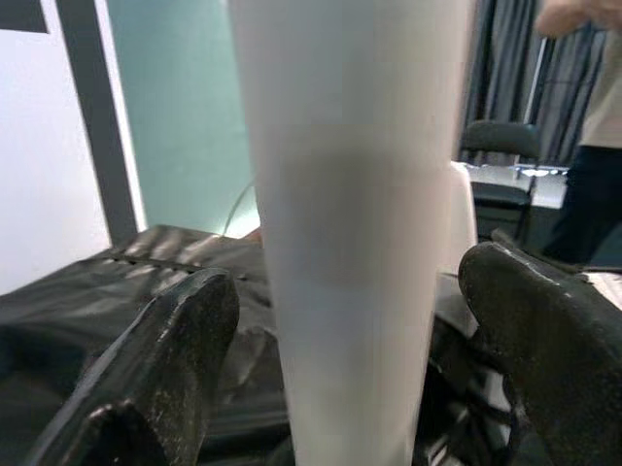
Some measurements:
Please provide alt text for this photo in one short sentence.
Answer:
A whitish, translucent cylindrical object stands upright between two dark gripper fingers in a room.
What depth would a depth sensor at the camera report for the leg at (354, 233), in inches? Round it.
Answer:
around 3 inches
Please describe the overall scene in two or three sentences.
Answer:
A pale, smooth, column-like object fills the centre of the view between two dark gripper fingers, with a shiny black sheet-like material behind it. In the background there are a pale green panel, a dark chair and grey curtains. Part of a person in a light top and dark trousers is visible at the right edge.
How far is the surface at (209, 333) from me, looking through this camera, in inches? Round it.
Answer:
around 3 inches
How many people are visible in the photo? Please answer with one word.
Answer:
One
